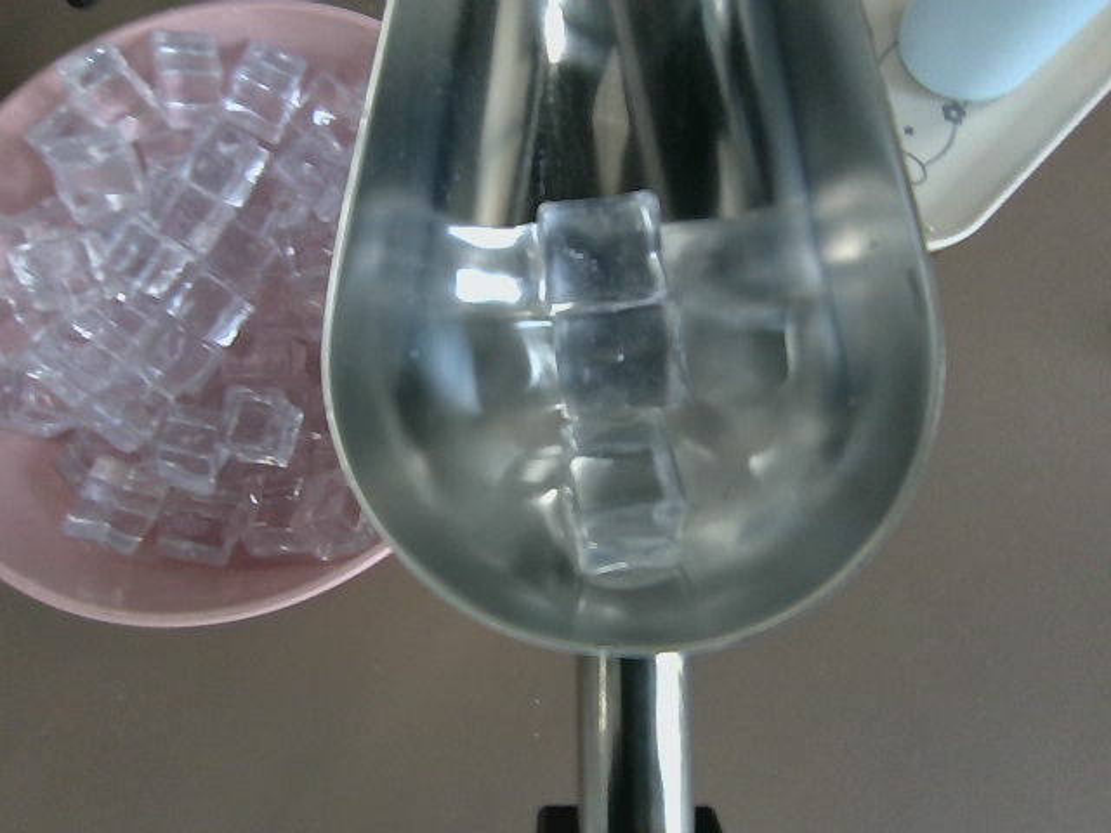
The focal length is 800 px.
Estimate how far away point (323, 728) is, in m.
0.303
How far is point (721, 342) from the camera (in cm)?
13.8
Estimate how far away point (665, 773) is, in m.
0.098
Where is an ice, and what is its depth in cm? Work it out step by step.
Pixel: (627, 504)
Edge pixels: (614, 421), (635, 581)
Size in pixels = √((635 - 614)² + (581 - 421)²) = 161 px
True size ≈ 2.5 cm
Depth = focal length × true size / size in pixels = 800 × 2.5 / 161 = 12.4 cm
